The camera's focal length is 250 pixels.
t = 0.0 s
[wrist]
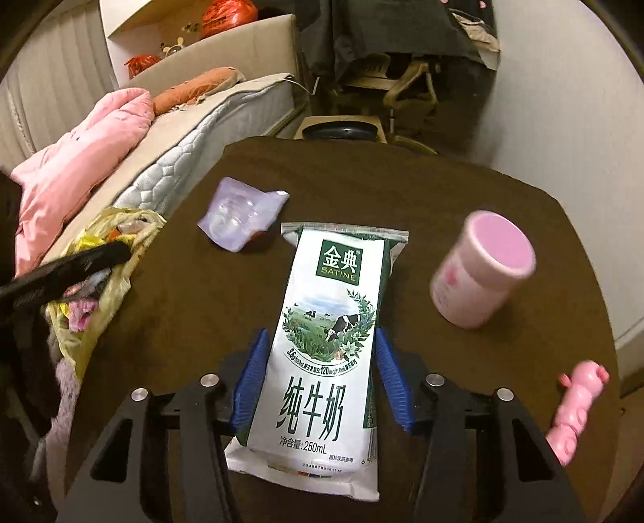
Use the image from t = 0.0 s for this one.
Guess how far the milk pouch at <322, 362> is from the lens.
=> The distance between the lens and the milk pouch at <322, 362> is 0.107m.
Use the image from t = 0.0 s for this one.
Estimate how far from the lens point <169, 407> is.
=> The camera sees point <169, 407> at a depth of 0.062m.
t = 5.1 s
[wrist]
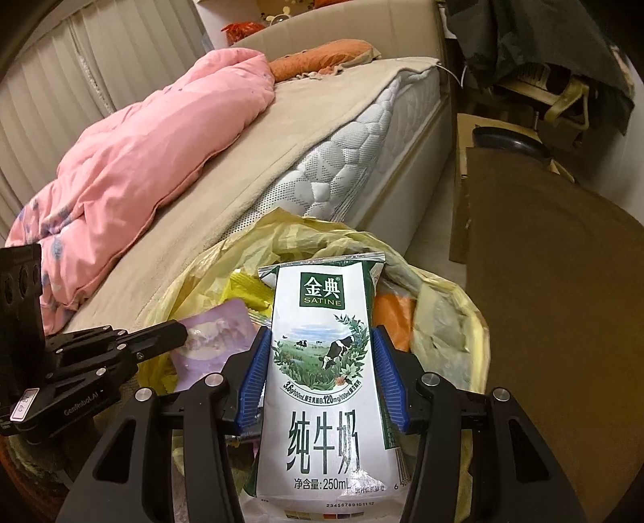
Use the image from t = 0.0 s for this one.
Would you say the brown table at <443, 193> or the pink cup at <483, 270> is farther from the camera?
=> Between the pink cup at <483, 270> and the brown table at <443, 193>, the one that lies farther from the camera is the brown table.
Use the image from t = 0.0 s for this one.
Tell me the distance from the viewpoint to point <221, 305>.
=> Point <221, 305> is at a depth of 0.170m.
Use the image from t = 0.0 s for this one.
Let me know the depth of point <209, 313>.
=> The camera's distance to point <209, 313> comes out to 0.166m.
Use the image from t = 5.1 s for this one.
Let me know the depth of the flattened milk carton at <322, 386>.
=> The flattened milk carton at <322, 386> is at a depth of 0.104m.
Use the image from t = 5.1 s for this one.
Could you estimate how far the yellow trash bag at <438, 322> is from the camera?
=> The camera depth at the yellow trash bag at <438, 322> is 0.123m.
